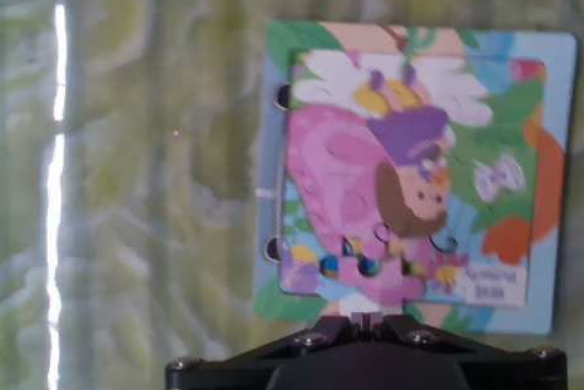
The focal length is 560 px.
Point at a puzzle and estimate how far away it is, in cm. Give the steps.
Location: (414, 192)
Endpoints: (269, 166), (561, 184)
Apparent size = √((561 − 269)² + (184 − 166)²) = 293 px
Actual size ≈ 14.3 cm
Distance = focal length × actual size / apparent size = 560 × 14.3 / 293 = 27.3 cm
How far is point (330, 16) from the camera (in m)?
0.276
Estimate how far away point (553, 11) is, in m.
0.273
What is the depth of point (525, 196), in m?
0.275
